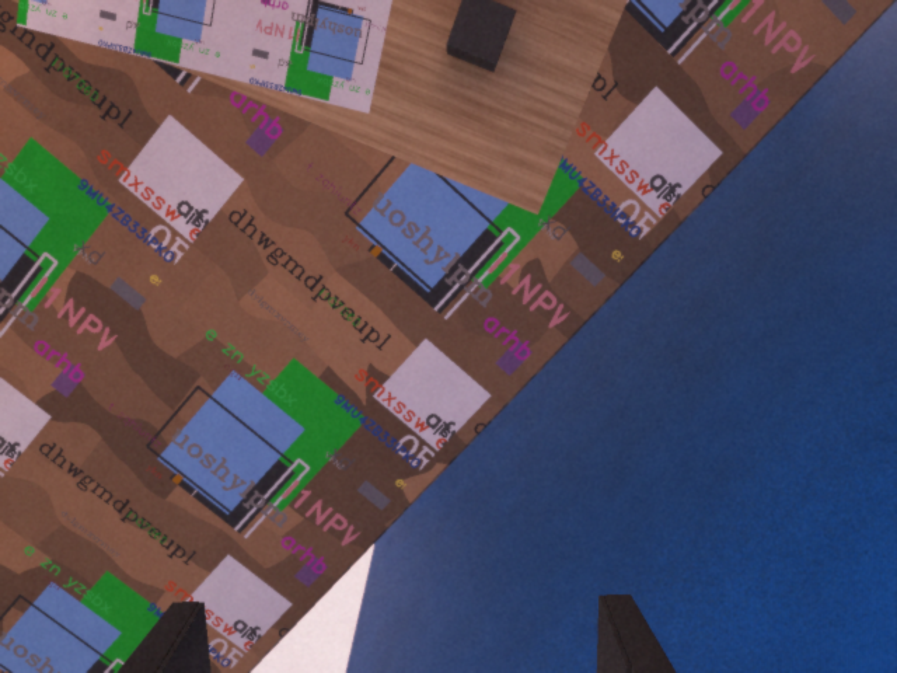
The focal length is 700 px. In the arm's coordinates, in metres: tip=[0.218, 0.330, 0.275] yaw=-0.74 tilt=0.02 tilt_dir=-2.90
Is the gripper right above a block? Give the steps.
Block: pixel (480, 32)
Where the gripper would land: (440, 322)
Error right in the picture ≈ 0.025 m
Error up in the picture ≈ 0.165 m
Picture right, in the arm's axes = (cos(yaw), sin(yaw)) = (cos(-0.74), sin(-0.74)) = (0.738, -0.674)
Picture up, in the arm's axes = (-sin(yaw), cos(yaw)) = (0.674, 0.738)
Move = error right × picture right + error up × picture up = 0.025 × (0.738, -0.674) + 0.165 × (0.674, 0.738) = (0.130, 0.105) m
New position = tip + move = (0.218, 0.330) + (0.130, 0.105) = (0.348, 0.435) m
Length of the move = √(0.130² + 0.105²) = 0.167 m
Lined up (within 0.02 m)? 0.167 ≥ 0.02, so no
